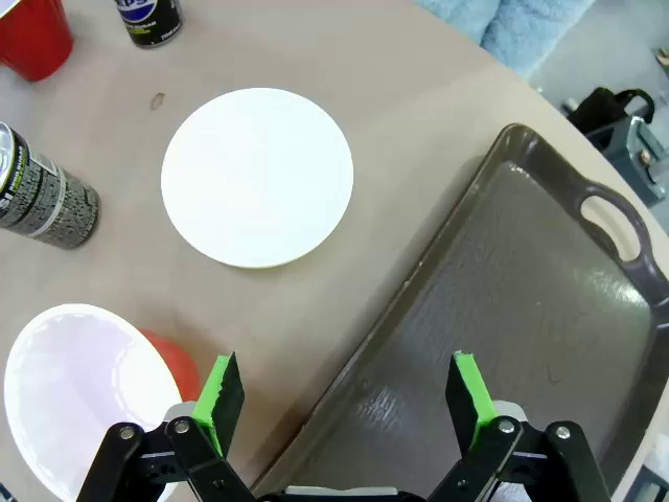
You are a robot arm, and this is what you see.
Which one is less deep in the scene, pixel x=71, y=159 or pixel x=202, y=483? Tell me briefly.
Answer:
Should be pixel x=202, y=483.
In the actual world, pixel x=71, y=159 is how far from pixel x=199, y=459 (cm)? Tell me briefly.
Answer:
Estimated: 27.9 centimeters.
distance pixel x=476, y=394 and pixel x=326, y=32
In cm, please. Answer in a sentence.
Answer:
They're about 30.9 centimeters apart.
